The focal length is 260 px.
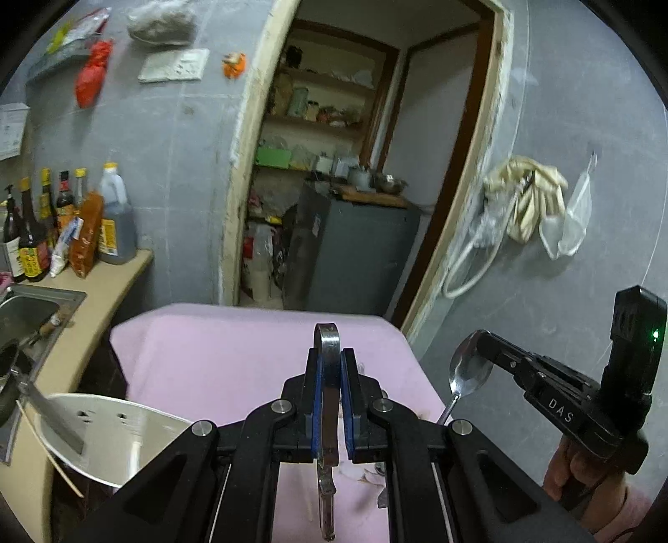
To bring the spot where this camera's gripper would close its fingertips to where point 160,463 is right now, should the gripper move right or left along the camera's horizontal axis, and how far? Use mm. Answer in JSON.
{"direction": "left", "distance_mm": 44}

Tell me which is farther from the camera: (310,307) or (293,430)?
(310,307)

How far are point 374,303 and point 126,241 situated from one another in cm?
120.5

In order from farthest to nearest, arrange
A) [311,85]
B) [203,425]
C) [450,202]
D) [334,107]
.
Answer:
[334,107] > [311,85] > [450,202] > [203,425]

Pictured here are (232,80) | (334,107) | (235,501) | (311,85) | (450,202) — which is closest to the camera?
(235,501)

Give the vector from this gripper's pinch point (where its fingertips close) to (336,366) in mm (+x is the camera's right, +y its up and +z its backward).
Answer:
(3, 2, 24)

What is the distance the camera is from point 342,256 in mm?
1168

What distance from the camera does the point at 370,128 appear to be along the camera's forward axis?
1.610m

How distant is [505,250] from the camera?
708mm

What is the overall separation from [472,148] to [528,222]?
32.4 cm

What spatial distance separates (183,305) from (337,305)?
0.940 metres

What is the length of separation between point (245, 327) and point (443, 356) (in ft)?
2.786

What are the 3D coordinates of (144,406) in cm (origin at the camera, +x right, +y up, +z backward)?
(-15.4, -9.5, -15.6)

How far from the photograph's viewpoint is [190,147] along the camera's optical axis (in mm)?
482

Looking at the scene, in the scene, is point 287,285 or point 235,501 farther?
point 287,285

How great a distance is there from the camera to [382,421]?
0.070m

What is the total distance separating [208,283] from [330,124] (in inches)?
61.65

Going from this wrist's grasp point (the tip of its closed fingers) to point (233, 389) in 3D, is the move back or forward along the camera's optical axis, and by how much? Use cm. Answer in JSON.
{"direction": "forward", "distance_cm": 20.2}

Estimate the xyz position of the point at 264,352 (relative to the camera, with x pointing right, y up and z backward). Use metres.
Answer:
(-0.108, -0.101, -0.407)

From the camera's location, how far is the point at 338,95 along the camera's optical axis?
155.0 centimetres

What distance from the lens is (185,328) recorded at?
36.1 cm

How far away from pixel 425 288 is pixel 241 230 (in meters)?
0.680

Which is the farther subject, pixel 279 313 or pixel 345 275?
pixel 345 275

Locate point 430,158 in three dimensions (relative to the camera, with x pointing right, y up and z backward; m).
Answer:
(0.521, 0.688, -1.137)

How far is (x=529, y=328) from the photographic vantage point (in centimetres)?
60.5

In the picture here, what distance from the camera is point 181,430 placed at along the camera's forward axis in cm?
15.9

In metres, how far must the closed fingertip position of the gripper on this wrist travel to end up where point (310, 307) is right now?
1.163
